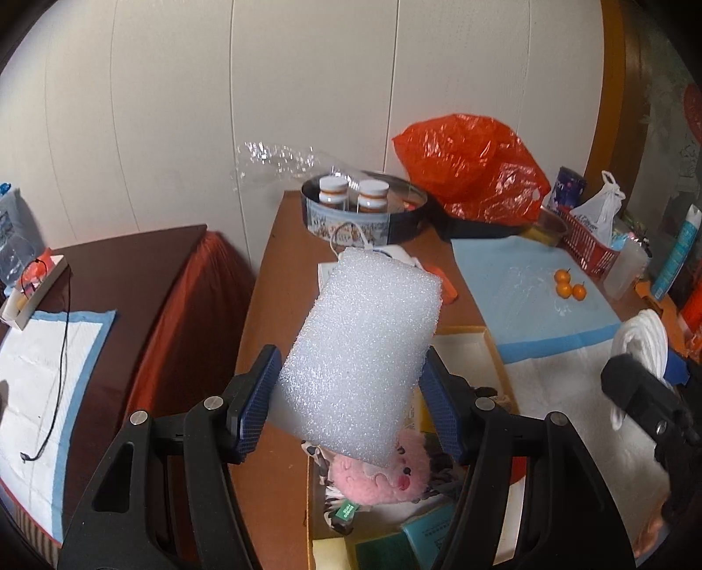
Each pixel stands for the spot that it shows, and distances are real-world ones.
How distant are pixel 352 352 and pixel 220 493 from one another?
0.071 metres

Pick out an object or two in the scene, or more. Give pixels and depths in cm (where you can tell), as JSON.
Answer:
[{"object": "red basket", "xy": [588, 249]}, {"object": "orange table", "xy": [281, 280], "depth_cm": 40.2}, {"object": "pink plush toy", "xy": [382, 478], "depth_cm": 15.1}, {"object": "red plastic bag", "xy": [469, 167], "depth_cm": 42.8}, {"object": "shallow cardboard tray", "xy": [494, 350], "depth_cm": 28.5}, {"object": "white foam block", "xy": [364, 350], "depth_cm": 10.3}]

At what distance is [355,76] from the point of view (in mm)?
498

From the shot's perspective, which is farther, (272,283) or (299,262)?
(299,262)

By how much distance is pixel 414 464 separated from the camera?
0.157m

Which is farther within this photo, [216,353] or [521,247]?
[216,353]

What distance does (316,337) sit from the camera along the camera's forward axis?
10.5cm

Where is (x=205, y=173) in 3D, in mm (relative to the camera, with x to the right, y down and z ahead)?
(-388, -308, 616)

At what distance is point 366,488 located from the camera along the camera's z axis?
0.147 m

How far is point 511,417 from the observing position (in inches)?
2.67

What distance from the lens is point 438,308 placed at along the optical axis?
115 millimetres

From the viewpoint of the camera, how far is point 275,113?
54.3 cm

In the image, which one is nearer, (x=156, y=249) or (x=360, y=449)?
(x=360, y=449)

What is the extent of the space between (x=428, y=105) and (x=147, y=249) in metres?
0.834

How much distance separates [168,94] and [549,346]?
3.212 feet

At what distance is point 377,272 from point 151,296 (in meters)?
0.543

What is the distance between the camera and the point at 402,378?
98 mm

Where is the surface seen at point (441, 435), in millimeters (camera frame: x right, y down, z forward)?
(31, 49, 76)
